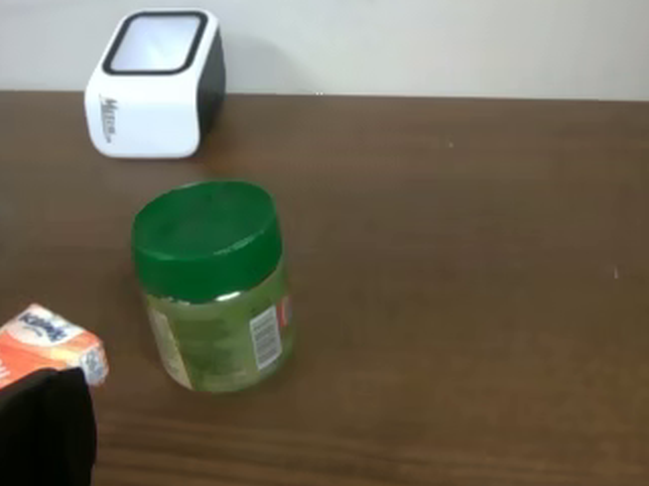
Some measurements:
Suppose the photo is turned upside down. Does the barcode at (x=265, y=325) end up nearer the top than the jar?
Yes
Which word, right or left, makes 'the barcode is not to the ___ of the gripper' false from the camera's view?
Left
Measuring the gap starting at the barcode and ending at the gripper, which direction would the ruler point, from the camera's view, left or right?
Right
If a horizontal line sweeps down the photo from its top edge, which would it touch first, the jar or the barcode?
The jar
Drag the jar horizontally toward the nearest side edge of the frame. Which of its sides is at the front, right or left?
Left
